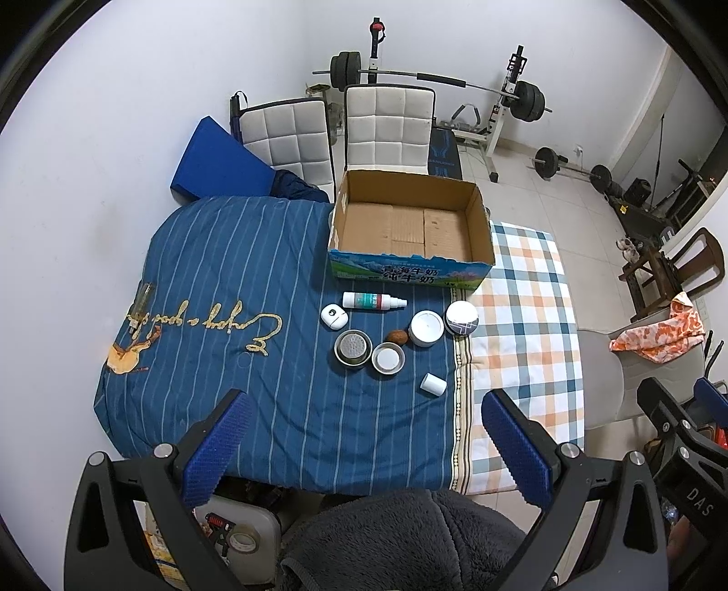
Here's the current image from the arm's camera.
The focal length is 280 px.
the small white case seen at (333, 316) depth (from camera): 22.3 in
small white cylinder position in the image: (433, 384)
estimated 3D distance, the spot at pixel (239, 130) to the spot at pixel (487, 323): 44.3 in
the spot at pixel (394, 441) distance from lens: 18.9 in
